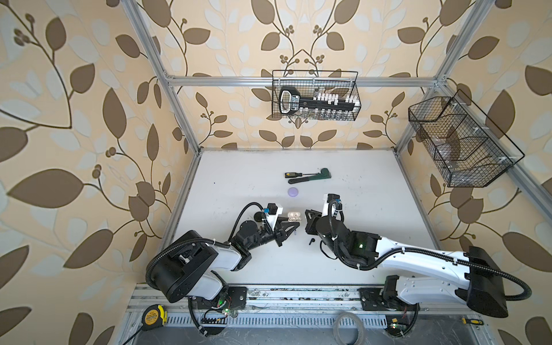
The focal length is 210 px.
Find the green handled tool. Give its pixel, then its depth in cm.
(296, 177), 109.1 cm
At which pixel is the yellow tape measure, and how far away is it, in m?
(154, 316), 0.694 m
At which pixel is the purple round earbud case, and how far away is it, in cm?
(293, 191), 104.0 cm
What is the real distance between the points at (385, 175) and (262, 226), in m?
0.73
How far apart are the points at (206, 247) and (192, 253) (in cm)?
3.5
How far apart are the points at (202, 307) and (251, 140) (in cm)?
81.7
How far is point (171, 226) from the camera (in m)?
0.98
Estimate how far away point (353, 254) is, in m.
0.54
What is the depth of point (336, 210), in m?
0.65
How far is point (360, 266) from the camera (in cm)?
53.0
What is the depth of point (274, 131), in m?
1.17
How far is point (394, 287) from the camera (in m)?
0.65
